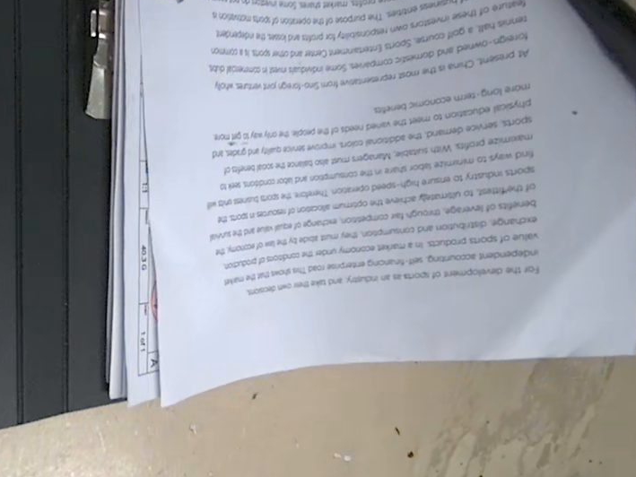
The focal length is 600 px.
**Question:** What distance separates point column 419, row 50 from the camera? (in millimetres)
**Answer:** 303 mm

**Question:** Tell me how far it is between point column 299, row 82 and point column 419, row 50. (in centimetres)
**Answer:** 5.8 cm

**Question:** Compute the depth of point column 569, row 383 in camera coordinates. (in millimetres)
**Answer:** 551 mm

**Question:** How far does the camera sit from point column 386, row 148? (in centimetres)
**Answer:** 30.4 cm

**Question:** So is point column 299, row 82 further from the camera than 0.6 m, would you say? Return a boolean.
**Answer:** false

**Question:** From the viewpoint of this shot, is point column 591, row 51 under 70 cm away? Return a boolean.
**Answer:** true

